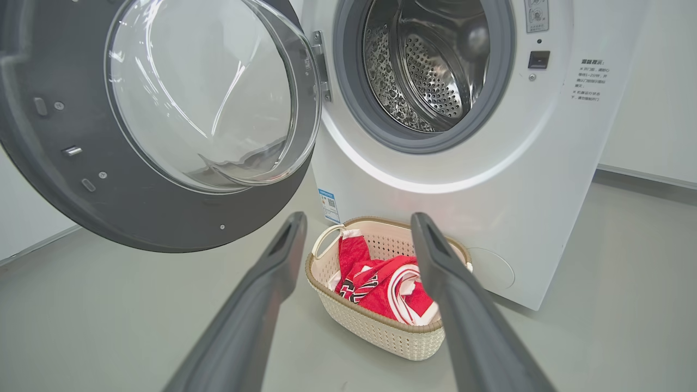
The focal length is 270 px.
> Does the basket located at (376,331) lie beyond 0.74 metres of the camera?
No
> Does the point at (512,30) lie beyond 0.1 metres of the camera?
Yes
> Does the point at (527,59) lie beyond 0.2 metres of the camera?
Yes
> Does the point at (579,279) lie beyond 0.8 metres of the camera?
No
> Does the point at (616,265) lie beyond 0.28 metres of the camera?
Yes
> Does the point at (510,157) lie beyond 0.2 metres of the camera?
Yes
